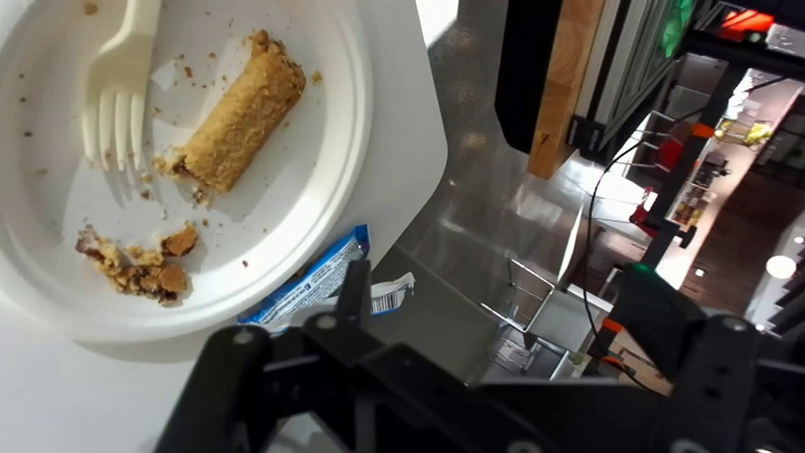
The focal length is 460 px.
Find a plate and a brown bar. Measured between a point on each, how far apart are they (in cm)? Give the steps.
Plate: at (348, 119), depth ≈ 30.6 cm
Brown bar: at (241, 119), depth ≈ 23.9 cm
Difference in the image plane ≈ 5.0 cm
Depth difference = 30.6 − 23.9 = 6.7 cm
Distance = √(difference in the image plane² + depth difference²) = √(5.0² + 6.7²) = 8.4 cm
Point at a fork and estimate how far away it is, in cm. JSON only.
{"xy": [123, 72], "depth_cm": 19.2}
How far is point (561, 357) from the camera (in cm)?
343.7
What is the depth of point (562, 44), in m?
0.447
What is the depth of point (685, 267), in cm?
470.3
